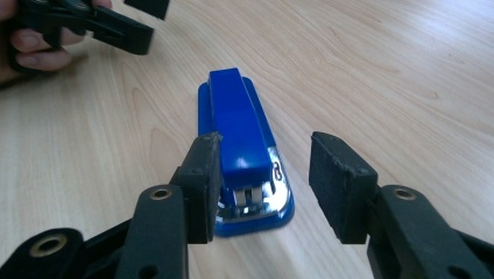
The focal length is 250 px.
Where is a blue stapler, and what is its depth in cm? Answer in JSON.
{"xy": [256, 208], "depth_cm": 14.6}
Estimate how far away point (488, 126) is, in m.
0.196
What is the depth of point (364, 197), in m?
0.073
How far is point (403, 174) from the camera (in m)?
0.173
